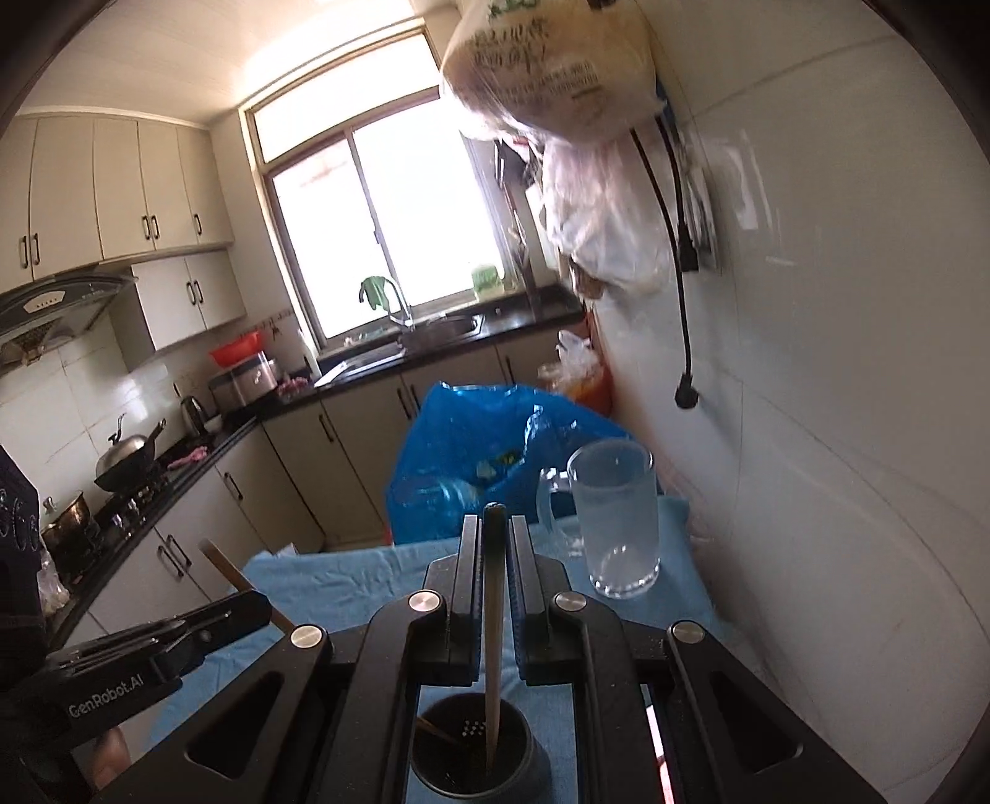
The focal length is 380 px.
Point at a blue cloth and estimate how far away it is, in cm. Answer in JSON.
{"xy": [331, 590], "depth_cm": 47.8}
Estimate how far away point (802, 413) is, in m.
0.258
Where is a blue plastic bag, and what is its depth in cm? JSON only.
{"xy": [476, 448], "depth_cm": 76.2}
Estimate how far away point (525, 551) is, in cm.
10.2
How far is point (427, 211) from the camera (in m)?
1.686
